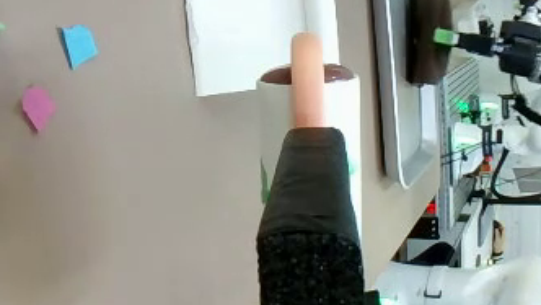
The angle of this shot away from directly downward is 62 deg.
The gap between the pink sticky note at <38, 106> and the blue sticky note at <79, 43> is 2.5 centimeters.
